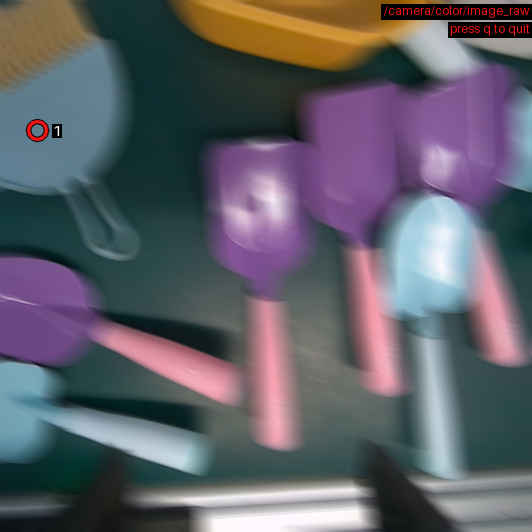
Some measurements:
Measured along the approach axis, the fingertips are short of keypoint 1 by 16.5cm.
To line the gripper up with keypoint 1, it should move 13.8cm left and 6.1cm up.
